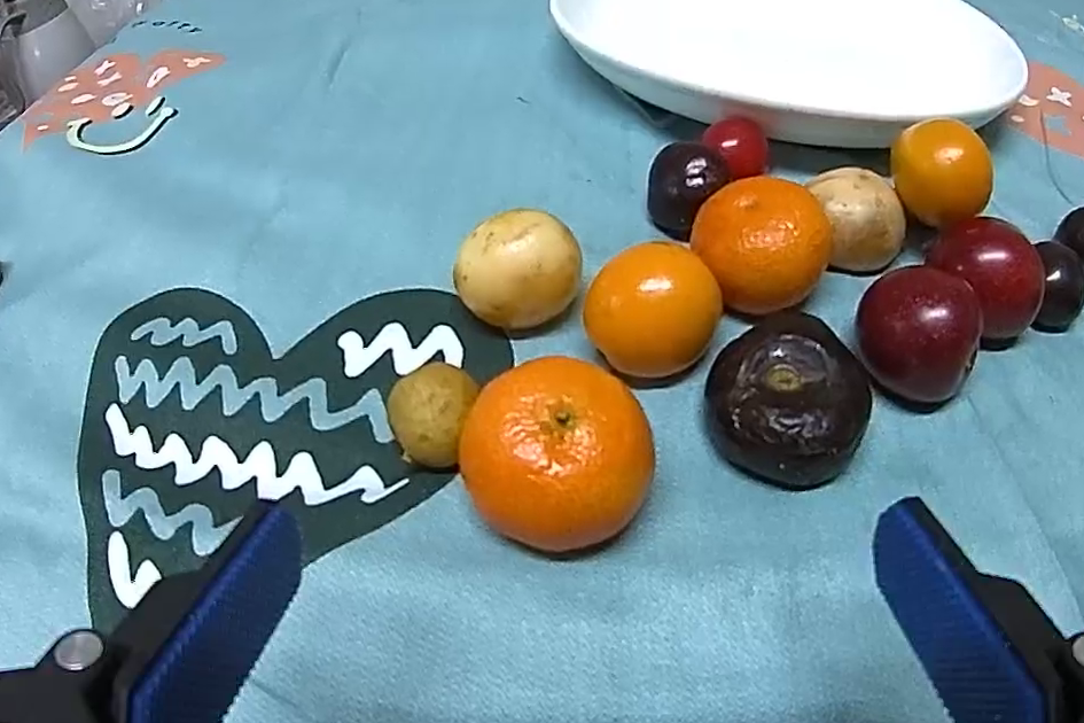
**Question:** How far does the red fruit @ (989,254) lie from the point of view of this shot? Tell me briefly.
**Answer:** 19.3 cm or so.

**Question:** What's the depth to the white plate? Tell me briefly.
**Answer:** About 36.3 cm.

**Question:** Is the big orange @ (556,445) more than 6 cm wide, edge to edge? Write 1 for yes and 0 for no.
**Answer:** 0

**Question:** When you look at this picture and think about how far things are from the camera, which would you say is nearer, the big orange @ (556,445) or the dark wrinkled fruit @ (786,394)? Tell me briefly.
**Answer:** Going with the big orange.

